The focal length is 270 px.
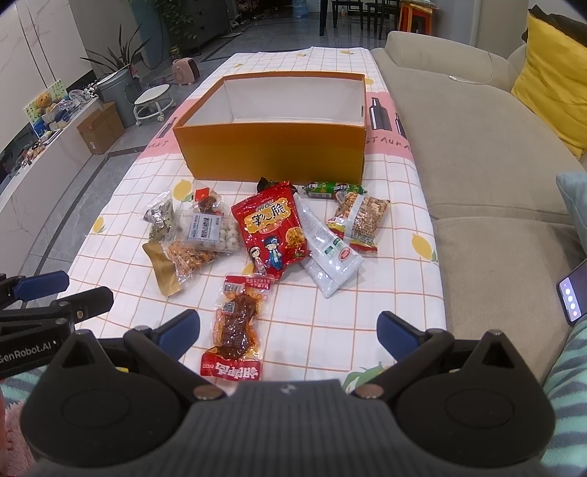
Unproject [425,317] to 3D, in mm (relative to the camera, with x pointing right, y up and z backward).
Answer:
(163, -82, -294)

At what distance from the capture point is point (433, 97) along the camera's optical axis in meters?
0.601

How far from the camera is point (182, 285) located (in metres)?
0.340

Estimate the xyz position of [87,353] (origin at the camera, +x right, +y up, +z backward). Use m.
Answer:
(-0.064, -0.033, -0.065)

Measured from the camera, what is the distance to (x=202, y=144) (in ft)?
1.303

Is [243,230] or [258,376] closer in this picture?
[258,376]

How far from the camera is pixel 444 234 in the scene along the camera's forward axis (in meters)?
0.379

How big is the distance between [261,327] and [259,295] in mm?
39

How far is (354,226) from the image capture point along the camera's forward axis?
0.332 m

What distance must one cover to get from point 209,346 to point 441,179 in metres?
0.464

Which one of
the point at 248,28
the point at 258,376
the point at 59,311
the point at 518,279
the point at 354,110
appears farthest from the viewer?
the point at 248,28

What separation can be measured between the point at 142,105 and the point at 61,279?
1694mm

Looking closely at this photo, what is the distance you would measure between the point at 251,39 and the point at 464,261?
3564 mm

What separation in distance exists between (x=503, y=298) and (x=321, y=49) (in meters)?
1.060

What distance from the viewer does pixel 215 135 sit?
37.7 centimetres

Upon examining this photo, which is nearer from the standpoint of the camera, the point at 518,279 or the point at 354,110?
the point at 518,279

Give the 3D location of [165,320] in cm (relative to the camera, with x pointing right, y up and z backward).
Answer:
(-16.1, -9.3, -32.4)

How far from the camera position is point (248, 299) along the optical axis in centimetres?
32.0

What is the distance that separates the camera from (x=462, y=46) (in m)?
0.745

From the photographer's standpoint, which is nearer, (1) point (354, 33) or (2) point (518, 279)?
(2) point (518, 279)

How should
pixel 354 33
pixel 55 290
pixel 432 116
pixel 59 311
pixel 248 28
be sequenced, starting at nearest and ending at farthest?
pixel 59 311, pixel 55 290, pixel 432 116, pixel 354 33, pixel 248 28

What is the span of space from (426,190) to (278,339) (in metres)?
0.351

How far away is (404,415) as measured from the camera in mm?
47
